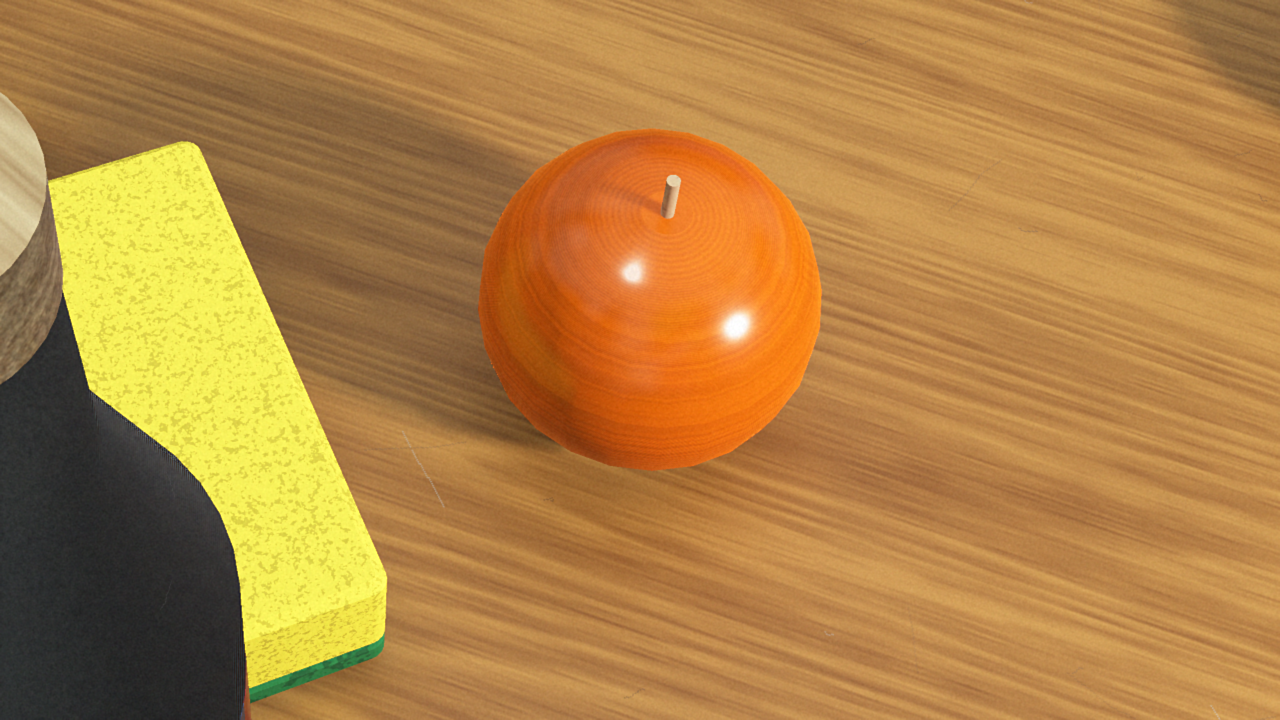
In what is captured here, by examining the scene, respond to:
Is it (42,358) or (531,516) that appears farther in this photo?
(531,516)

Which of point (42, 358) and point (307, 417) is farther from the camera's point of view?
point (307, 417)

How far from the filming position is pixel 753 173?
0.468 meters

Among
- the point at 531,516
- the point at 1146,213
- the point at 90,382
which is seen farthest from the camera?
the point at 1146,213

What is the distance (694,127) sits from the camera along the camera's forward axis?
0.536 meters

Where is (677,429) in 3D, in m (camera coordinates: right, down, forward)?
(0.007, 0.012, 0.457)

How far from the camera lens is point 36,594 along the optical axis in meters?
0.281

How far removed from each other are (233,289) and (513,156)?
0.081 meters

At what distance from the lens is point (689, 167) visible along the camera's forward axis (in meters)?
0.460

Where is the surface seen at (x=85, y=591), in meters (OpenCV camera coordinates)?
(-0.062, 0.026, 0.286)

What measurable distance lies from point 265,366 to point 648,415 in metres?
0.070

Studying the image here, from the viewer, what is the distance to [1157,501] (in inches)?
19.74

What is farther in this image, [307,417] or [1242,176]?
[1242,176]

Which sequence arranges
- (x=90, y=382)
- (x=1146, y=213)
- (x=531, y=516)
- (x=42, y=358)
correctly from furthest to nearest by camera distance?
(x=1146, y=213) > (x=531, y=516) > (x=90, y=382) > (x=42, y=358)

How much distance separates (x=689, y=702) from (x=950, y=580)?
0.058 meters

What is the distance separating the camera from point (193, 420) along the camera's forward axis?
0.454 m

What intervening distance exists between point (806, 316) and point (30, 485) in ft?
0.722

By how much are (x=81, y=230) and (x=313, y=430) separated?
0.060 metres

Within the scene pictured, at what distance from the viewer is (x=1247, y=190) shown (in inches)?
21.35

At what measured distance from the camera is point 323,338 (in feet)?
1.643

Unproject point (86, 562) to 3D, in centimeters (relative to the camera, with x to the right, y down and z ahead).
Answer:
(-6.2, 2.3, 28.4)

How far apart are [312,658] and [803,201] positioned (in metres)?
0.147

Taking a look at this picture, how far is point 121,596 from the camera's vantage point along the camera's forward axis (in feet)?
0.957
